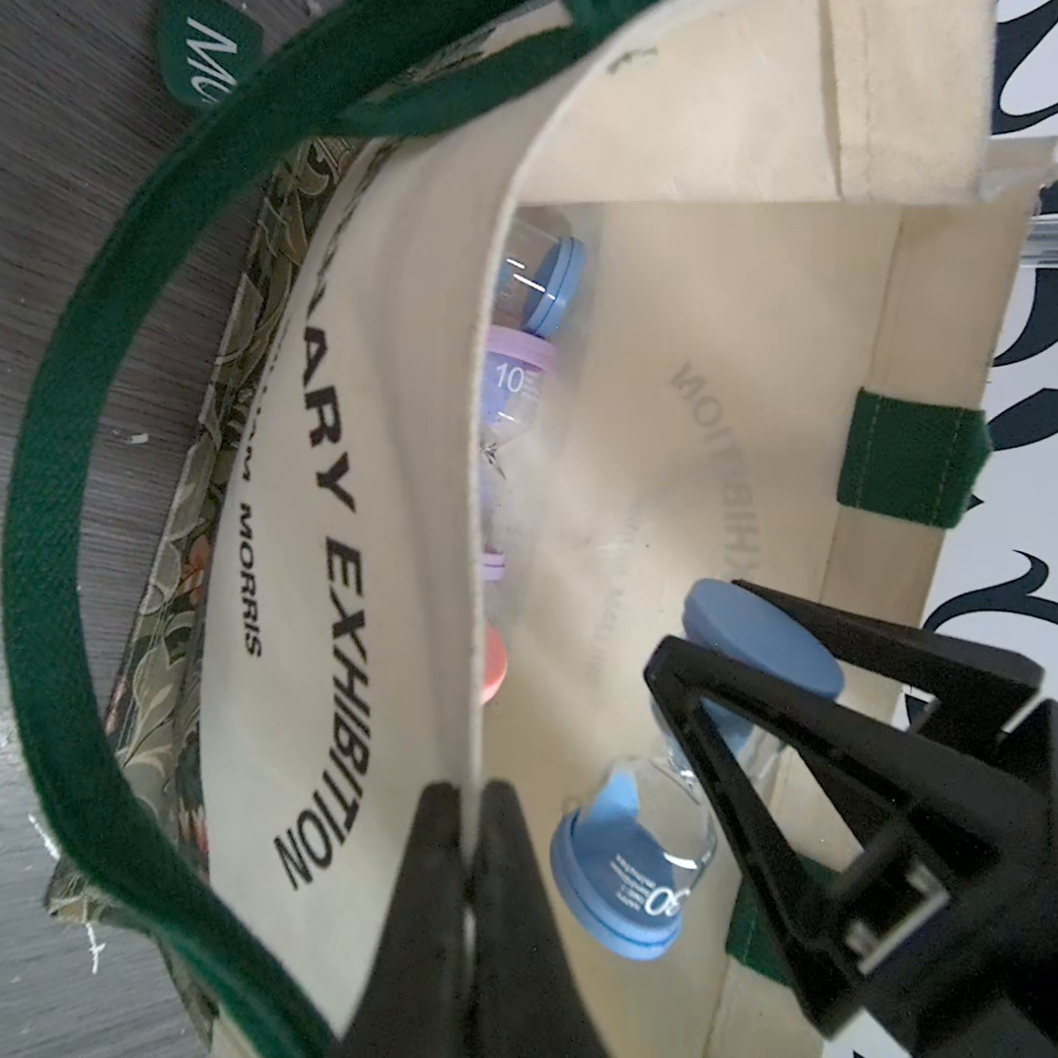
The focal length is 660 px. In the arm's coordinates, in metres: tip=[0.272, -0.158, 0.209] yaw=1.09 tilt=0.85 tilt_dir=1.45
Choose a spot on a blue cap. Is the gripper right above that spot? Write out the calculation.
Blue cap: at (761, 645)
Going straight down, the gripper lands at: (384, 785)
Offset right in the image ~ 0.114 m
Offset up in the image ~ -0.013 m (measured in the arm's xy plane; from this camera angle, the point appears above the landing spot)
Image right, in the arm's axes = (cos(yaw), sin(yaw)) = (cos(1.09), sin(1.09)) = (0.462, 0.887)
Image up, in the arm's axes = (-sin(yaw), cos(yaw)) = (-0.887, 0.462)
Move = offset right * image right + offset up * image up = 0.114 * (0.462, 0.887) + (-0.013) * (-0.887, 0.462) = (0.064, 0.095) m
Target = tip + move = (0.272, -0.158) + (0.064, 0.095) = (0.336, -0.063) m
Distance to move = sqrt(0.064**2 + 0.095**2) = 0.115 m
Lined up (within 0.02 m)? 0.115 >= 0.02, so no
